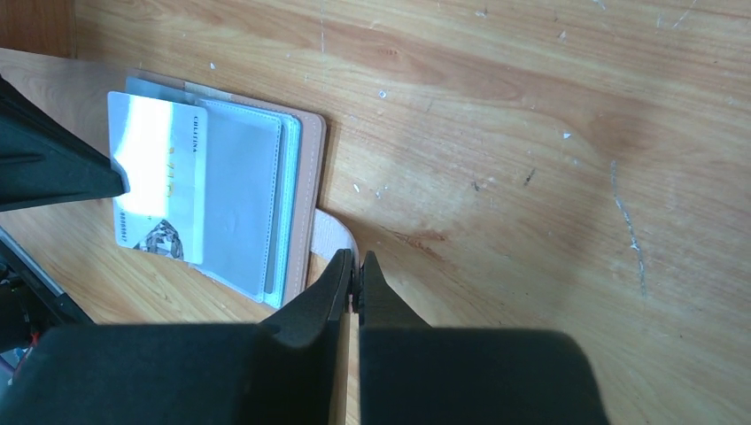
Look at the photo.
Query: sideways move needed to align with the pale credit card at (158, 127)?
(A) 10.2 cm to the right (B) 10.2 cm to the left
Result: B
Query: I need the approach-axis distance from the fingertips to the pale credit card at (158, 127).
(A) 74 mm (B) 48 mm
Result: A
